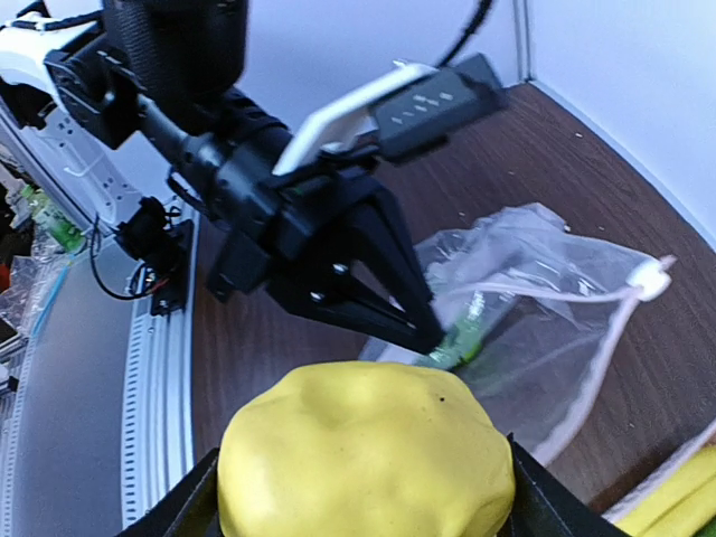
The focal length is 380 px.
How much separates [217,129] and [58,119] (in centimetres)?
34.0

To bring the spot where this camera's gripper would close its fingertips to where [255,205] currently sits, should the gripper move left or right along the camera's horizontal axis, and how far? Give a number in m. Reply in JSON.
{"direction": "left", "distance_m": 0.040}

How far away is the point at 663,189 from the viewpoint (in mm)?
426

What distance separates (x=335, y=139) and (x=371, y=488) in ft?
0.418

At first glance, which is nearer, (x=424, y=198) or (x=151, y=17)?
(x=151, y=17)

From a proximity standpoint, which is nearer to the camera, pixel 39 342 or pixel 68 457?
pixel 68 457

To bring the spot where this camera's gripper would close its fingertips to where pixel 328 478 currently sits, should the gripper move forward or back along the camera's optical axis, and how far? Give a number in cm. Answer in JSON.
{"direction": "back", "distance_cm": 3.0}

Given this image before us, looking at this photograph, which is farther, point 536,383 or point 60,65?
point 536,383

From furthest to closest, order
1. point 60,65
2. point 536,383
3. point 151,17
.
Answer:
point 536,383
point 60,65
point 151,17

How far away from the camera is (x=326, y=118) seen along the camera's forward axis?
136 millimetres

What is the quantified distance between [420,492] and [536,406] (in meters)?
0.320

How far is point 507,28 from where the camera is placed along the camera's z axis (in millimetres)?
620

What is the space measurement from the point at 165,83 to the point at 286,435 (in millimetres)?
140

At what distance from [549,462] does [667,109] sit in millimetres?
475

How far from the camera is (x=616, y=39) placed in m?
0.405

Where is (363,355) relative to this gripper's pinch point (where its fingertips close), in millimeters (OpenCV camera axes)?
(-2, 42, 313)

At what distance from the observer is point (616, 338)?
33.6 cm

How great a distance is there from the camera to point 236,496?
6.2cm

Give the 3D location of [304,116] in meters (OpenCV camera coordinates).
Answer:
(-0.110, -0.280, 0.671)

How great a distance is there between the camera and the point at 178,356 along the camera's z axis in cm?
47.4

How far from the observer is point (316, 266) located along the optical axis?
0.165m

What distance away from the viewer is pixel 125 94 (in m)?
0.164

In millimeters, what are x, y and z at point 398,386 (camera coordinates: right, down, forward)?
(8, 27, 83)

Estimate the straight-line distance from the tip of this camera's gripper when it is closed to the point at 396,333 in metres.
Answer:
0.092

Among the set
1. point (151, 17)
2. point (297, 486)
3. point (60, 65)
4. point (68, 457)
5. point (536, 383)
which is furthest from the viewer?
point (68, 457)

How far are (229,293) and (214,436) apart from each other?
0.322 meters

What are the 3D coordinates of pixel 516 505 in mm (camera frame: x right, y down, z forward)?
(37, 57, 74)
